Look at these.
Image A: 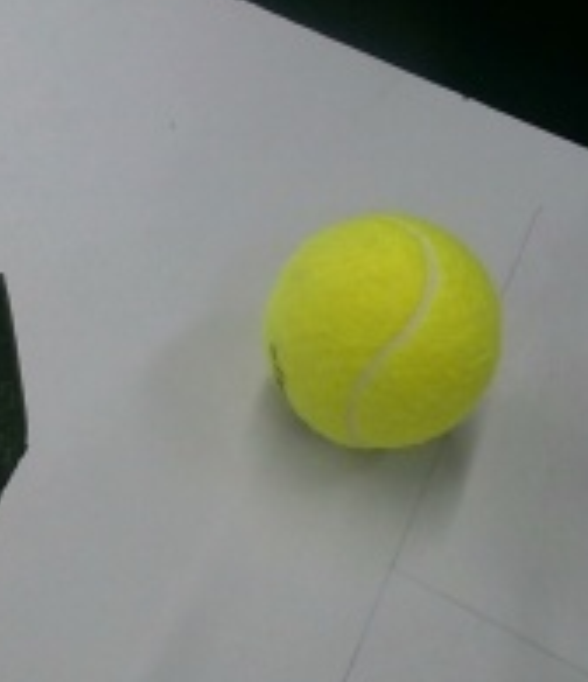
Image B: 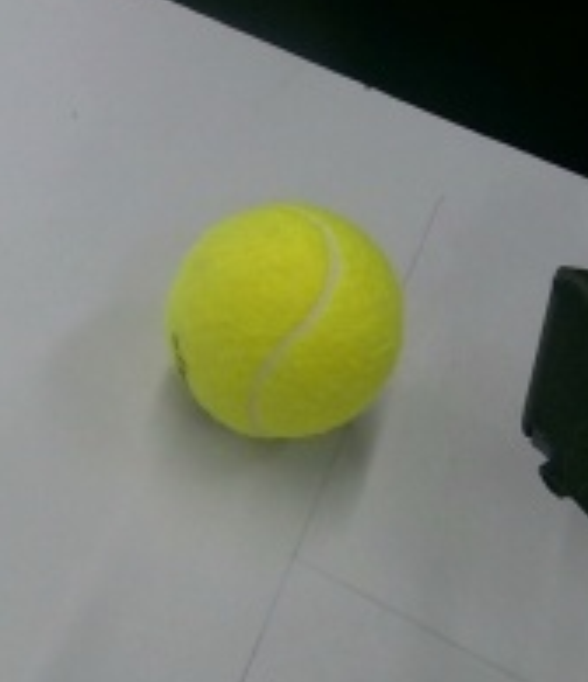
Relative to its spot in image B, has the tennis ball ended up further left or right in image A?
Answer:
right
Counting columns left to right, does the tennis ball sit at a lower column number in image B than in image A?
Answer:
yes
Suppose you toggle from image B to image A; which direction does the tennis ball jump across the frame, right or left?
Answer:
right
